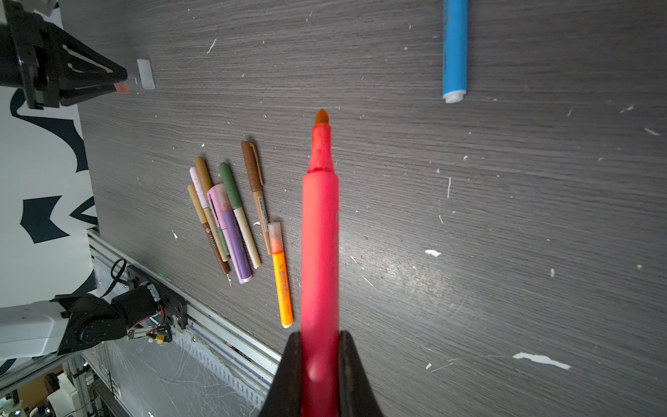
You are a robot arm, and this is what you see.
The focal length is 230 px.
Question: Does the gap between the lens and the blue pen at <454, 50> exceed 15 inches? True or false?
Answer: False.

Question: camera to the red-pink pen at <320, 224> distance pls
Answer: 3.5 inches.

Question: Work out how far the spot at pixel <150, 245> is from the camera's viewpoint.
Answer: 19.4 inches.

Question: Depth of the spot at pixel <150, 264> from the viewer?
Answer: 20.1 inches.

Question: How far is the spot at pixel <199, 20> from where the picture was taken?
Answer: 12.0 inches.

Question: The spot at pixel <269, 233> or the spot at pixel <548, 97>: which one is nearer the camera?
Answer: The spot at pixel <548, 97>.

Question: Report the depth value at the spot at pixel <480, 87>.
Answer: 6.9 inches.

